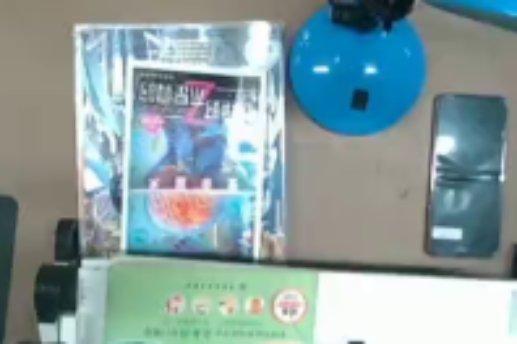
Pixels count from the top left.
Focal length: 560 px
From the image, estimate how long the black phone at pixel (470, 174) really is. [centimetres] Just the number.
17.0
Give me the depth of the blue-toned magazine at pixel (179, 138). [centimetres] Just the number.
54.9
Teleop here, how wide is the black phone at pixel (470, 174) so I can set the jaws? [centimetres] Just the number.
7.7
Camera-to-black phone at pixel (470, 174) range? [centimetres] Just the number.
57.4
